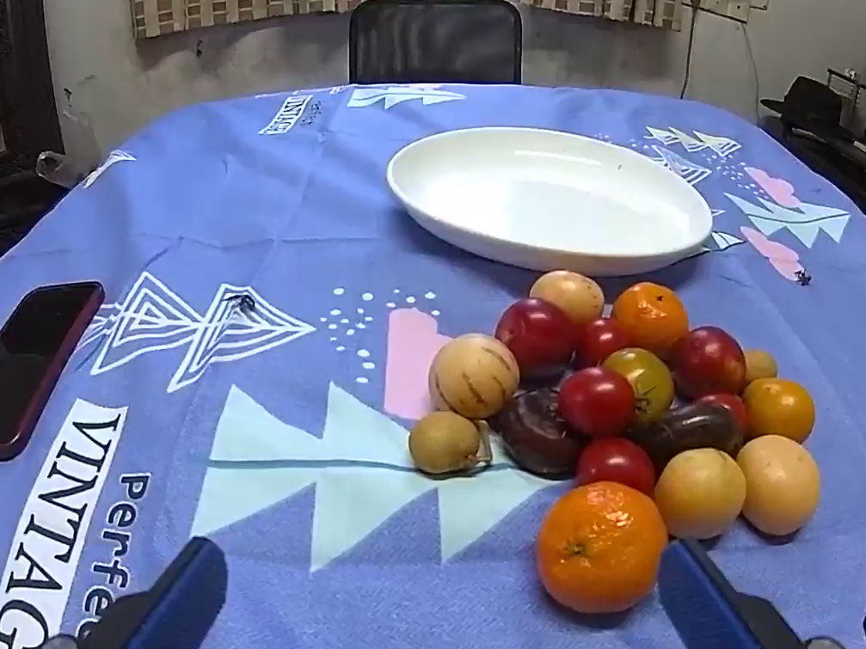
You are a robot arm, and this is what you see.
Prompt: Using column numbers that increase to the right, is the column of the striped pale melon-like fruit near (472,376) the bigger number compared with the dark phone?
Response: Yes

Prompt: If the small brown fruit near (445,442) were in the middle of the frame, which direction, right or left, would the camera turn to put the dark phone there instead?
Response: Left

